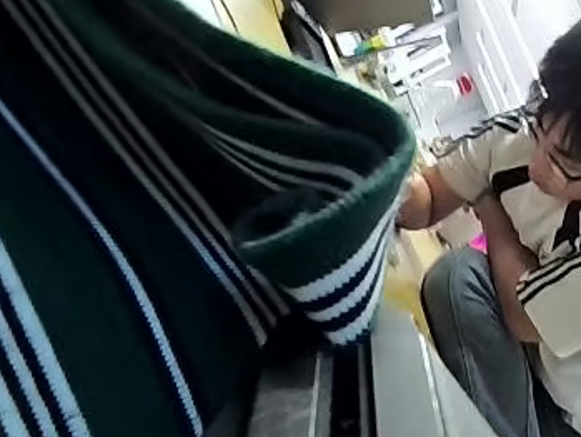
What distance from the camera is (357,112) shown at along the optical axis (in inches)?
2.71

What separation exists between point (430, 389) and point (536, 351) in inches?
35.03

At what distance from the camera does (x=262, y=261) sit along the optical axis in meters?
0.062

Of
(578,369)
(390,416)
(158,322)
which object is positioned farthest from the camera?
(578,369)

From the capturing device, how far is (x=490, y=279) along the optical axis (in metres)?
0.849

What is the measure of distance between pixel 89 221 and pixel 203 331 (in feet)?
0.095

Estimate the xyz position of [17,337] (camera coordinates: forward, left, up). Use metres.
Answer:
(0.083, 0.042, -0.019)

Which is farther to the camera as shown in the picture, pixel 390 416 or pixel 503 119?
pixel 503 119

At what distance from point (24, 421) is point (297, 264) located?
49 mm

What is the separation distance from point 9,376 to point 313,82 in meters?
0.062

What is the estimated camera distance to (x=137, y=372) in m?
0.089

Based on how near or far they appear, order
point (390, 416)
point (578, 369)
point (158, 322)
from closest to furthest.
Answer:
point (390, 416), point (158, 322), point (578, 369)

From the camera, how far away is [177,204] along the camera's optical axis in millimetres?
96

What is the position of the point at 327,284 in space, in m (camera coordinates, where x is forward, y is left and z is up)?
(0.063, -0.005, -0.008)

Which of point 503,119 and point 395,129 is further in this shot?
point 503,119

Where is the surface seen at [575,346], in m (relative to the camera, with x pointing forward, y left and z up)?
(0.686, -0.419, -0.185)

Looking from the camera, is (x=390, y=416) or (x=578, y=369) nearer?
(x=390, y=416)

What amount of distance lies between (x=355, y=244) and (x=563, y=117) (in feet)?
2.163

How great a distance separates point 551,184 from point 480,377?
1.064 ft

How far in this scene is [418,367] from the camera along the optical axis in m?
0.061

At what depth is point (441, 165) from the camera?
1.000 m

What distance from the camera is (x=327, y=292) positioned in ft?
0.211

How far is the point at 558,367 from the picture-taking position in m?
0.782
